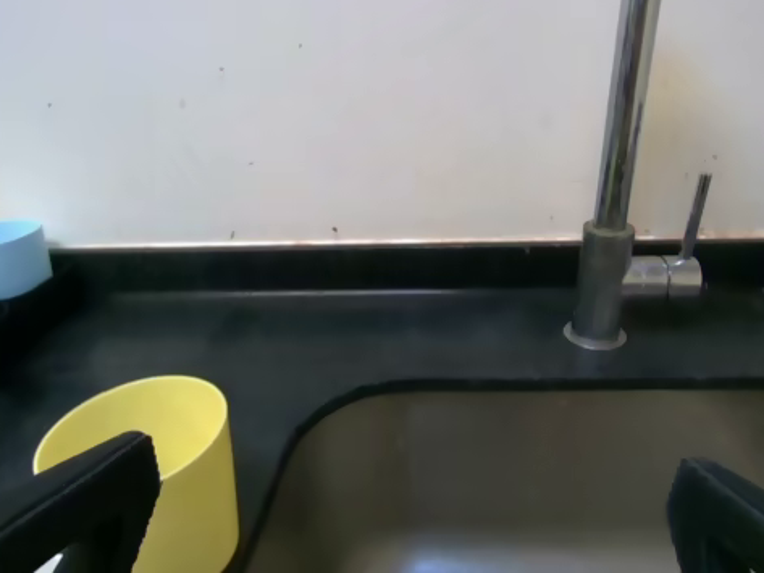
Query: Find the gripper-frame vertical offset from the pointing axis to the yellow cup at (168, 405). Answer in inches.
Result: Shift 4.1 inches down.
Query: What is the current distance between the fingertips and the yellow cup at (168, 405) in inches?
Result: That's about 8.3 inches.
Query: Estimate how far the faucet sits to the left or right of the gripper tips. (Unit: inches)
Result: It's 5.7 inches right.
